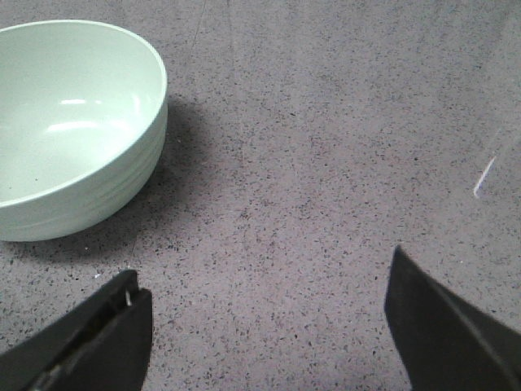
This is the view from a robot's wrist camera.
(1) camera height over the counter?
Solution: It's 27.1 centimeters up.
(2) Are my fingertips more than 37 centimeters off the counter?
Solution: No.
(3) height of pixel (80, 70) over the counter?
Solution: It's 5.5 centimeters up.
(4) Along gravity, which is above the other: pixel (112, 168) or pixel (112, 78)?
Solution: Pixel (112, 168) is higher.
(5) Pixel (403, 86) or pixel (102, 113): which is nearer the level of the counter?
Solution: It's pixel (403, 86).
